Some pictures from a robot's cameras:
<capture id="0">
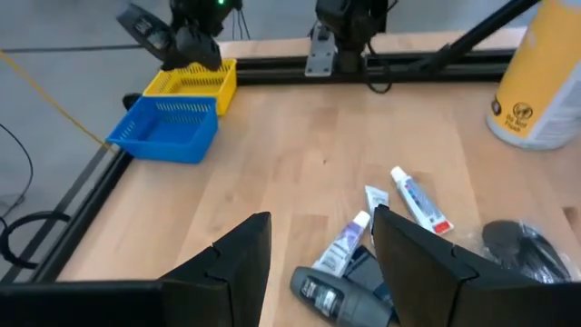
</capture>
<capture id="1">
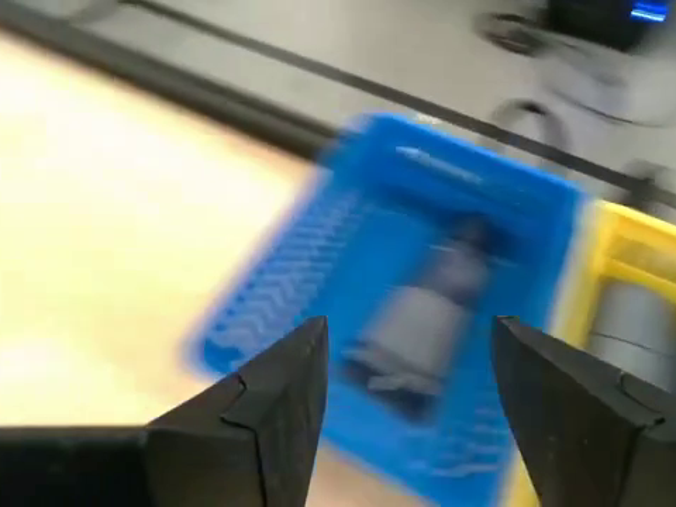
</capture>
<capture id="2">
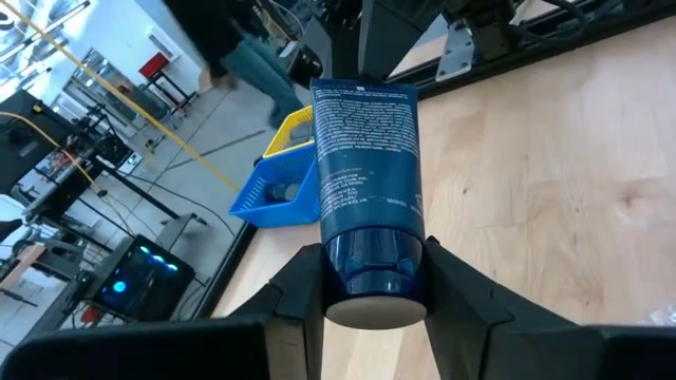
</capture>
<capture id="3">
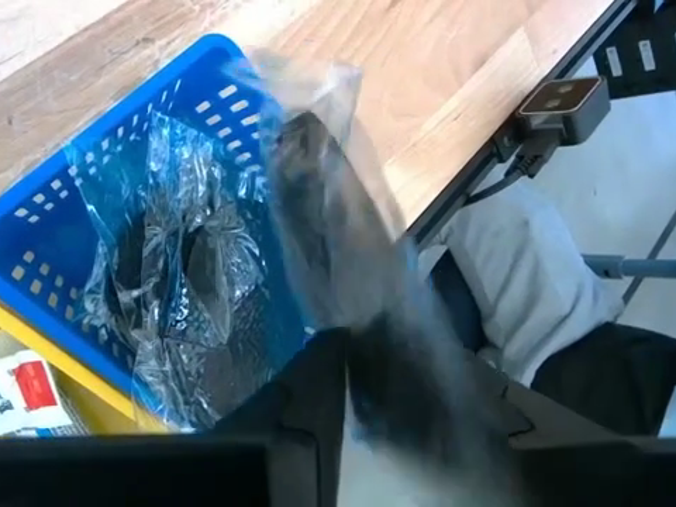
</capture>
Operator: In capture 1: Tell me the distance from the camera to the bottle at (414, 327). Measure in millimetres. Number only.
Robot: 209
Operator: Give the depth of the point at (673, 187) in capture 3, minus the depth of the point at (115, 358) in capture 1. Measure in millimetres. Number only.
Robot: 2073
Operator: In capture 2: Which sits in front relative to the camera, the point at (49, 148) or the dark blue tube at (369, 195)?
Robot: dark blue tube at (369, 195)
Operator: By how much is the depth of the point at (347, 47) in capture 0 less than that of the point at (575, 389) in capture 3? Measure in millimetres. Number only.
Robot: 158
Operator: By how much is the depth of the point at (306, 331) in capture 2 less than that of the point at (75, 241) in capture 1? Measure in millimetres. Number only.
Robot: 186
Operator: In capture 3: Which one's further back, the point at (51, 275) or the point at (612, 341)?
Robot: point at (612, 341)
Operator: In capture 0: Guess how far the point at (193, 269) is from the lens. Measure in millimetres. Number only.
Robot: 63
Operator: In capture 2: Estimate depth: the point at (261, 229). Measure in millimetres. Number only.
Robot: 540
